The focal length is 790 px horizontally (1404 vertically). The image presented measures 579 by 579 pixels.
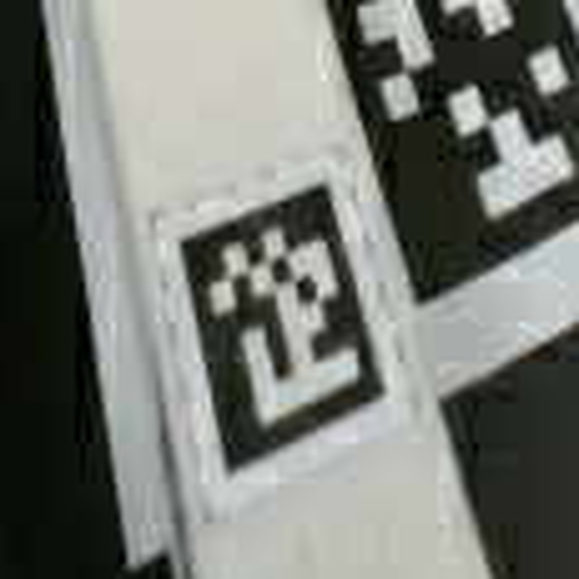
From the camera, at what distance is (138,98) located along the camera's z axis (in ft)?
0.35

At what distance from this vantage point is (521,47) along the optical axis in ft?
0.52

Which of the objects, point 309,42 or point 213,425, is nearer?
point 213,425

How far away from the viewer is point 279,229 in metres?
0.10

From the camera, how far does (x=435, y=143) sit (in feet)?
0.48

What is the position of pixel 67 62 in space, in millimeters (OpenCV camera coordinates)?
(-40, -23, 149)

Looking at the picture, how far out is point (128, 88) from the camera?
0.356 feet

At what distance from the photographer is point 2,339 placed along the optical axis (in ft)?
0.42

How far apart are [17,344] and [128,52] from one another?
0.04m

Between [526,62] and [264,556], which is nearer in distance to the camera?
[264,556]

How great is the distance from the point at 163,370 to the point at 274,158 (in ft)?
0.07

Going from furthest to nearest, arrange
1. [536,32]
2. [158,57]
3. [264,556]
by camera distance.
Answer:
[536,32] > [158,57] > [264,556]

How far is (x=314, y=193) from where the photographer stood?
103 millimetres

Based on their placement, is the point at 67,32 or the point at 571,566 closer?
the point at 571,566

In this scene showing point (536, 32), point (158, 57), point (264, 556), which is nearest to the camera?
point (264, 556)

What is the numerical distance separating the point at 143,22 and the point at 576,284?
0.256ft

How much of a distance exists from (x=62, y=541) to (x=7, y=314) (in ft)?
0.08

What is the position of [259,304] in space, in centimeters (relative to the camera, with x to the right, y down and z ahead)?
(-0.4, 0.1, 9.7)

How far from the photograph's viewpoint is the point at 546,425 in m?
0.13

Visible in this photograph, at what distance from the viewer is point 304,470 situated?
0.09 m

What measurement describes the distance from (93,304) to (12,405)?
0.049 ft

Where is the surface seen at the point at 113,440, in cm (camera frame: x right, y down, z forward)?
(-2.6, 1.3, 12.2)

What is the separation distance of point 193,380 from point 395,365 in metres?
0.02
